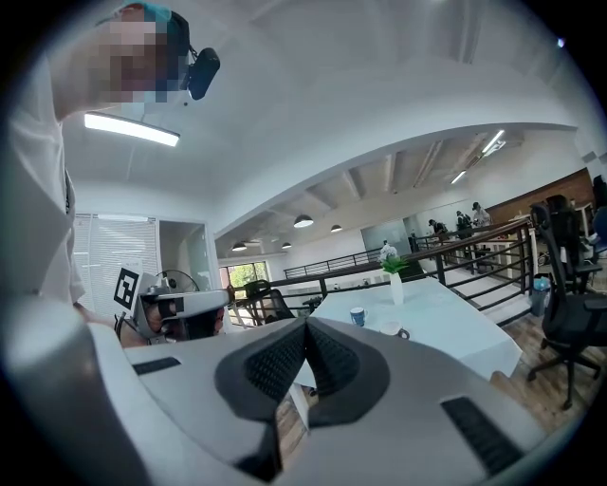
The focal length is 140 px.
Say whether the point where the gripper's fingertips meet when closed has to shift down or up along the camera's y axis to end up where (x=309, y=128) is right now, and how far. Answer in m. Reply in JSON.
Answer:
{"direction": "up", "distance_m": 1.759}

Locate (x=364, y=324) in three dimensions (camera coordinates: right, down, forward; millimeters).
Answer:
(335, 447, 722)

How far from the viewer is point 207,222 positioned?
262.7cm

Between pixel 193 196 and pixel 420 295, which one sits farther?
pixel 193 196

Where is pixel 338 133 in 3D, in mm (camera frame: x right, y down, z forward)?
(422, -1455, 1559)

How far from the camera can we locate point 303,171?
5.846 ft

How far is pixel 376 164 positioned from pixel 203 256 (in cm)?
548.1

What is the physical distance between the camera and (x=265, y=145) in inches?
84.48

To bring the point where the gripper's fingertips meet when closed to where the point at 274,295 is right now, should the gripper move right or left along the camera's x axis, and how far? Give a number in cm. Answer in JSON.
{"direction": "left", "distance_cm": 40.0}

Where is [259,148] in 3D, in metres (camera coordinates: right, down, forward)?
(-0.823, -1.730, 2.209)

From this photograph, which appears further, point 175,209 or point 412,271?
point 412,271

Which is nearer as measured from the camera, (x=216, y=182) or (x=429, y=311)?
(x=429, y=311)

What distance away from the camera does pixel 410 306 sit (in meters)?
0.741

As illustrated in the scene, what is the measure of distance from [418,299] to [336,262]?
6.854 metres

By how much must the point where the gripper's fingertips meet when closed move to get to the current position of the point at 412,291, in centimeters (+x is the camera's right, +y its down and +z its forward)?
(83.1, 30.6, 82.7)

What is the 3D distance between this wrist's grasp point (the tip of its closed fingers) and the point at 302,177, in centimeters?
193.7

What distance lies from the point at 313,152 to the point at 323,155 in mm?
174

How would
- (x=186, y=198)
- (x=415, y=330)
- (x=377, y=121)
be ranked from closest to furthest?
(x=415, y=330) < (x=377, y=121) < (x=186, y=198)

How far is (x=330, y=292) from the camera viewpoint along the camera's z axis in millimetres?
1627

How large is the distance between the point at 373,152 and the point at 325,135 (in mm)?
697

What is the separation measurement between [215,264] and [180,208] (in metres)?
1.311

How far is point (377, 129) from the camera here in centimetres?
132.4

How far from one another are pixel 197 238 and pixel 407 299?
141.53 inches

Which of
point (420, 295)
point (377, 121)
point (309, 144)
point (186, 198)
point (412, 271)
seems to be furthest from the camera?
point (412, 271)

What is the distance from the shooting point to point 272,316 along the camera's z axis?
5.048 feet

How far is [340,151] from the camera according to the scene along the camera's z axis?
154.5 centimetres

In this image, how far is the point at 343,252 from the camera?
738.8 centimetres
